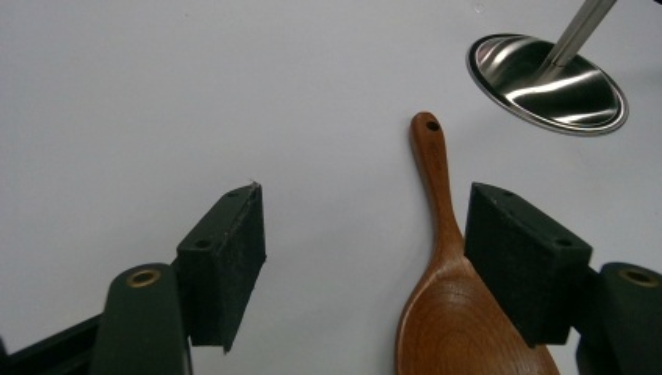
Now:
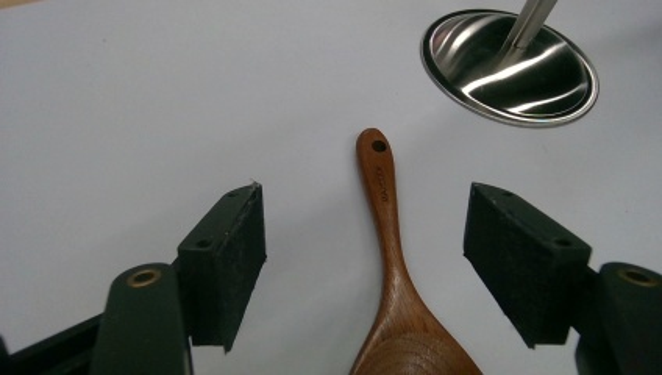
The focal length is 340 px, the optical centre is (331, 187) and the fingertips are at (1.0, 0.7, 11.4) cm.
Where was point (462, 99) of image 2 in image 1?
[506, 103]
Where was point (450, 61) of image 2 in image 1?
[494, 70]
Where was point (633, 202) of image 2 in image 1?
out of view
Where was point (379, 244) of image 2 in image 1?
[431, 205]
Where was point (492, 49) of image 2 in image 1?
[534, 64]
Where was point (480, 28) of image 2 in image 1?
[522, 46]
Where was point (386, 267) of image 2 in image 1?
[439, 222]
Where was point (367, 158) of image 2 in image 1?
[422, 135]
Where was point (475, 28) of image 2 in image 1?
[518, 46]
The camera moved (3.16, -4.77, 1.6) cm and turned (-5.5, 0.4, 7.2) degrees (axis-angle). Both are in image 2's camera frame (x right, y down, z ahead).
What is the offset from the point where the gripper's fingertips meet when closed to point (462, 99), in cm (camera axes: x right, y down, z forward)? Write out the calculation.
In image 1: (506, 103)
Lens distortion: small
Without the rotation = (506, 103) rotated by (5.5, -0.4, -7.2) degrees = (494, 46)
Parallax in y = 46 - 99 = -53 px
Pixels from centre = 46 - 187 = -141 px
Depth = (focal length × move down - pixels from centre × move ahead) / parallax = (340 × (-4.77) - (-141) × 1.6) / (-53) = (-1621.8 - (-225.6)) / (-53) = -1396.2 / (-53) = 26.3 cm
Right of the camera ≈ 10.2 cm
Down from the camera ≈ -6.9 cm
Offset = (right, down, depth) - fingertips = (10.2, -6.9, 26.3) - (1.0, 0.7, 11.4) = (9.2, -7.6, 14.9) cm
Between the fingers? no
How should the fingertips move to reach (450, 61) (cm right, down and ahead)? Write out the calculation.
In image 1: (494, 70)
Lens distortion: small
Without the rotation = (494, 70) rotated by (5.5, -0.4, -7.2) degrees = (479, 12)
Parallax in y = 12 - 61 = -49 px
Pixels from centre = 12 - 187 = -175 px
Depth = (focal length × move down - pixels from centre × move ahead) / parallax = (340 × (-4.77) - (-175) × 1.6) / (-49) = (-1621.8 - (-280)) / (-49) = -1341.8 / (-49) = 27.4 cm
Right of the camera = (x - centre x) × depth / focal length = (450 - 331) × 27.4 / 340 = 9.6 cm
Down from the camera = (y - centre y) × depth / focal length = (61 - 187) × 27.4 / 340 = -10.2 cm
Offset = (right, down, depth) - fingertips = (9.6, -10.2, 27.4) - (1.0, 0.7, 11.4) = (8.6, -10.9, 16.0) cm
Between the fingers? no
